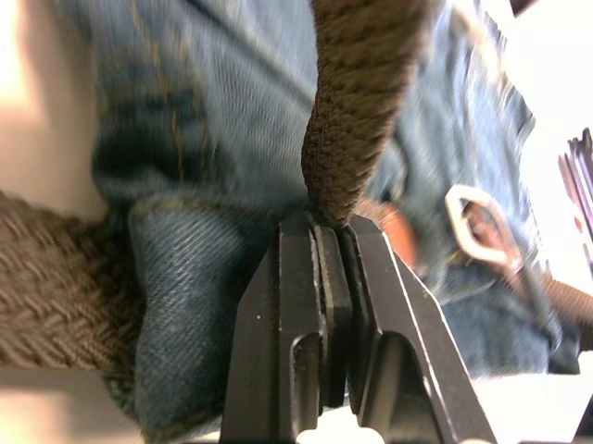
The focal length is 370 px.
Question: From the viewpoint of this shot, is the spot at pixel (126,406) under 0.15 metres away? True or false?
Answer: True

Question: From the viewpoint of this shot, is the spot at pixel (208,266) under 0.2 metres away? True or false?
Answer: True

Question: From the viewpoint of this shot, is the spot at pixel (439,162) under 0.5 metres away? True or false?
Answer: True

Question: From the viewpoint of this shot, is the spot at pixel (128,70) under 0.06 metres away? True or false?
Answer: False

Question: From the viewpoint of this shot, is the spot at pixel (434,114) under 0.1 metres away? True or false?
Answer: False

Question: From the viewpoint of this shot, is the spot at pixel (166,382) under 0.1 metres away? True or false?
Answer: True

